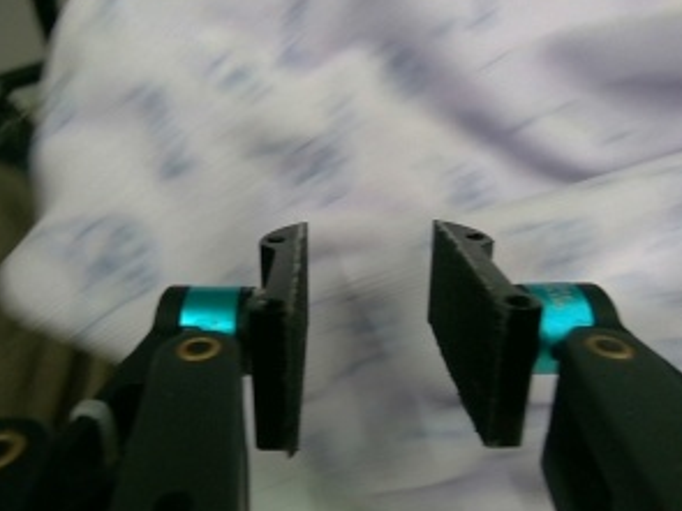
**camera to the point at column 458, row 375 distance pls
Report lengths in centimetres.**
approx. 9.5 cm

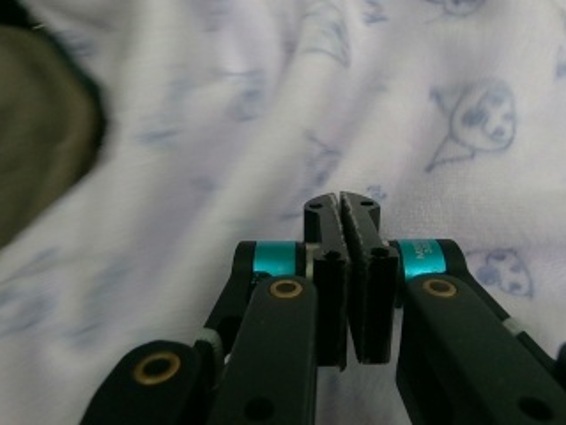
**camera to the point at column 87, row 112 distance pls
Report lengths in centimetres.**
approx. 25.6 cm

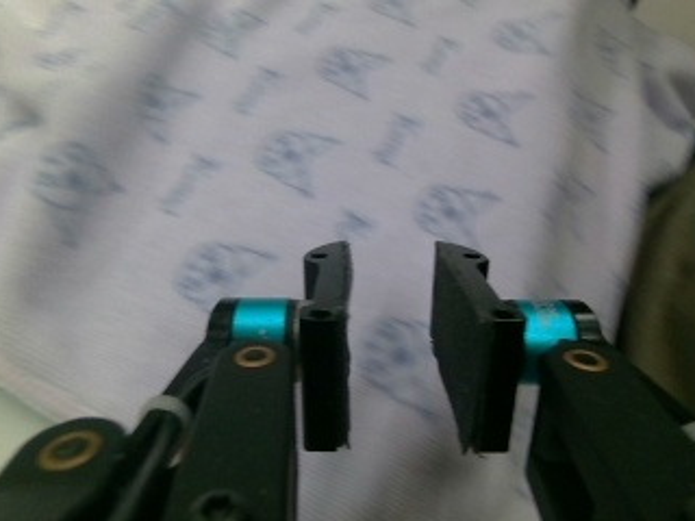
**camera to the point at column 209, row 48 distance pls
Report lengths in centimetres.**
approx. 20.4 cm

